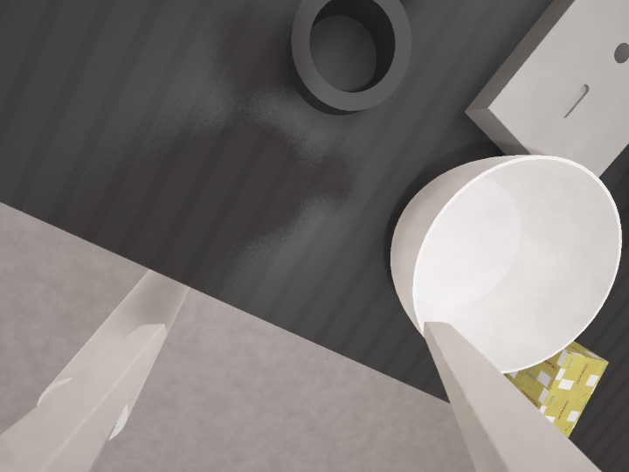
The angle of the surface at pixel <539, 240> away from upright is 21 degrees.
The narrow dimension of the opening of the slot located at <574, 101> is 0.4 inches.
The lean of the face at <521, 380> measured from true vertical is 0 degrees.
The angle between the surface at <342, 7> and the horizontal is 90 degrees.
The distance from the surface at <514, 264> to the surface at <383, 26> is 12.4 inches.
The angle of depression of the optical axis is 72 degrees.
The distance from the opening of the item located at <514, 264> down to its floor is 3.9 inches.
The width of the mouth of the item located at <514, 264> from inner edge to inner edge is 8.1 inches.
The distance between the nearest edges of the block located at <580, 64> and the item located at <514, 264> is 0.5 inches.
